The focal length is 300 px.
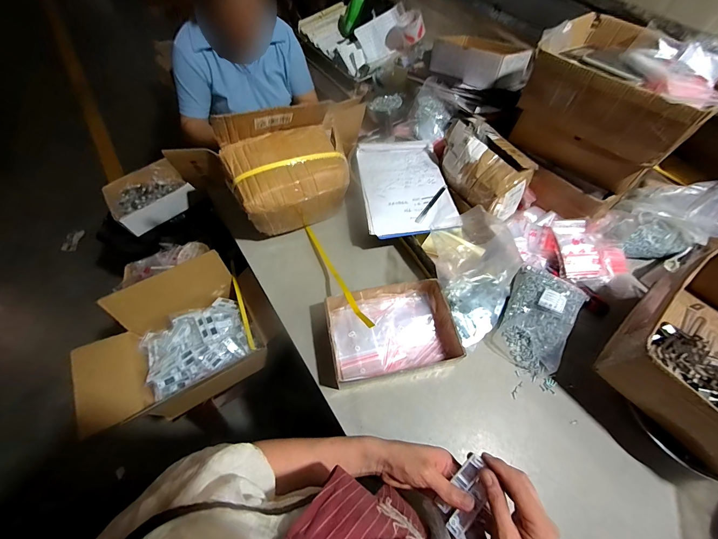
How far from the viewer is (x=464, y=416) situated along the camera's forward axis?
57.9 centimetres

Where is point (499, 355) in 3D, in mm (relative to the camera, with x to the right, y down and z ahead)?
(294, 181, 635)

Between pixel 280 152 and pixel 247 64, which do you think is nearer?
pixel 280 152

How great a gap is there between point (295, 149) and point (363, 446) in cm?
57.8

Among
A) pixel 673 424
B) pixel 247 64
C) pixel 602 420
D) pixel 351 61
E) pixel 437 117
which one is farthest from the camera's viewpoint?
pixel 351 61

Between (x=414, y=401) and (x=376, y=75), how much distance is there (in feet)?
3.85

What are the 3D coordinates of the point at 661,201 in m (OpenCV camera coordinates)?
(0.718, -0.161, 0.718)

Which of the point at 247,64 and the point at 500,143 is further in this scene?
the point at 247,64

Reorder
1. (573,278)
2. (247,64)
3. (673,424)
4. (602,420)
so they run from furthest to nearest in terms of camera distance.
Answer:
(247,64) → (573,278) → (602,420) → (673,424)

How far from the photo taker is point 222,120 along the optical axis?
561mm

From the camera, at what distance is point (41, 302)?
1448mm

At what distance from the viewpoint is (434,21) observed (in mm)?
1112

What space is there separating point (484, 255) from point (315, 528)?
59.3 cm

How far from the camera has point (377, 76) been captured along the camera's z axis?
118.1cm

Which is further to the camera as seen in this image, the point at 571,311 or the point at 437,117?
the point at 437,117

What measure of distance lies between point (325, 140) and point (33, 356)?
5.572 ft

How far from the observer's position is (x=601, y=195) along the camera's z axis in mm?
715

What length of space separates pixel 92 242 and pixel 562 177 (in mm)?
2173

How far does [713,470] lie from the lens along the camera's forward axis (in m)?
0.48

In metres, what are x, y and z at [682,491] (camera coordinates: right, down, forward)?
(0.558, 0.383, 0.522)

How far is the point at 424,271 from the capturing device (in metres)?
0.70

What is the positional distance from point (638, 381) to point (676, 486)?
230 mm

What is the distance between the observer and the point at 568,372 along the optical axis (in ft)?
2.04
